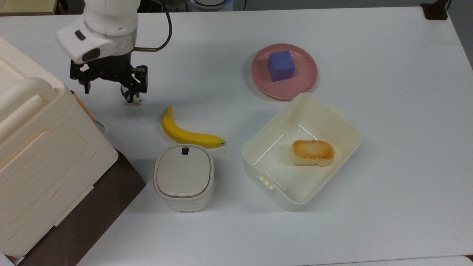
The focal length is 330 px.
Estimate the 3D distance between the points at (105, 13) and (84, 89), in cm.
25.9
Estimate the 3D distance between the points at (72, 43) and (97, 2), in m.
0.089
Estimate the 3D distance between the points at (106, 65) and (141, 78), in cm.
8.1
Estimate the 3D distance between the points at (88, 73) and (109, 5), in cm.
22.2
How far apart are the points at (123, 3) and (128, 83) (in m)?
0.218
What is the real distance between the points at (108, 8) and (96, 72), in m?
0.190
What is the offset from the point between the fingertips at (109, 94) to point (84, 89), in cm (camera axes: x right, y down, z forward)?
-4.6, -0.8, -2.4
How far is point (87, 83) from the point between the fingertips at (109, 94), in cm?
5.5
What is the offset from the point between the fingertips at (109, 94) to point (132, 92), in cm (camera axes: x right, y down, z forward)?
5.8, 0.0, -2.4
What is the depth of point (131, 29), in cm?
54.9
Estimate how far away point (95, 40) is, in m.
0.537
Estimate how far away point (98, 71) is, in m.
0.645
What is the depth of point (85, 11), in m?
0.525
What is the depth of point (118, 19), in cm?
51.6
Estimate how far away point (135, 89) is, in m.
0.702
